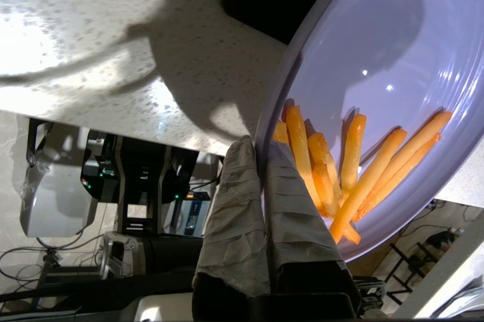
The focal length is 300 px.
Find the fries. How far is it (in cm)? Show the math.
Location: (347, 167)
Opposite edges: (345, 198), (358, 113)
Size in pixels = √((358 − 345)² + (198 − 113)²) = 86 px
True size ≈ 5.0 cm
Depth = focal length × true size / size in pixels = 300 × 5.0 / 86 = 17.4 cm
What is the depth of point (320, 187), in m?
0.155
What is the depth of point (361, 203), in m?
0.187
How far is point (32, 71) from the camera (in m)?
0.166
